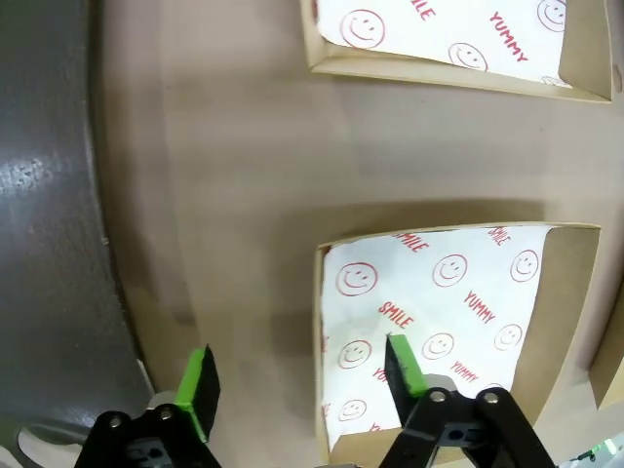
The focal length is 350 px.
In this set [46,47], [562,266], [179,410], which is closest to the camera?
[179,410]

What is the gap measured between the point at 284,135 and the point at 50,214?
117 millimetres

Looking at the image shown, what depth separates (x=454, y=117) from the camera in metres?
0.133

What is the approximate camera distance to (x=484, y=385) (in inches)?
7.29

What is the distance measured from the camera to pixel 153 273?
0.150 metres

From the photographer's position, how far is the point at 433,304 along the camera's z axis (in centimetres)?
16.2

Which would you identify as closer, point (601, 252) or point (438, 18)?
point (438, 18)

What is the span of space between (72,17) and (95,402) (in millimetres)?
216

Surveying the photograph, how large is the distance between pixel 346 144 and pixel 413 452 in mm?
110

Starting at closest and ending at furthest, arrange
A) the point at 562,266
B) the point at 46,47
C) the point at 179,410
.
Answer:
the point at 179,410
the point at 46,47
the point at 562,266

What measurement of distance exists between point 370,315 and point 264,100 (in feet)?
0.347

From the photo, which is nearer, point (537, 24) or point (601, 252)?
point (537, 24)

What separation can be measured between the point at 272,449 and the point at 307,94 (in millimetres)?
201

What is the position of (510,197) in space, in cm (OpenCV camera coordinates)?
(9.3, -1.9, 14.6)

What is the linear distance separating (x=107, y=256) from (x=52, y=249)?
0.035 meters

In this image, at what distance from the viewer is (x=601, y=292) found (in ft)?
0.554

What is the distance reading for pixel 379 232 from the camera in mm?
149

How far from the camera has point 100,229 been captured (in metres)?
0.139

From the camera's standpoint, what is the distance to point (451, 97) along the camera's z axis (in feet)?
0.429

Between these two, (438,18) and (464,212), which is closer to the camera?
(438,18)

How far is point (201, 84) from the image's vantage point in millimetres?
125

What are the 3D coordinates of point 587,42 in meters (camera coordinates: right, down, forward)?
(0.124, -0.088, 0.104)

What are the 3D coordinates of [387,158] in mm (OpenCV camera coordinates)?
(31, -32, 138)
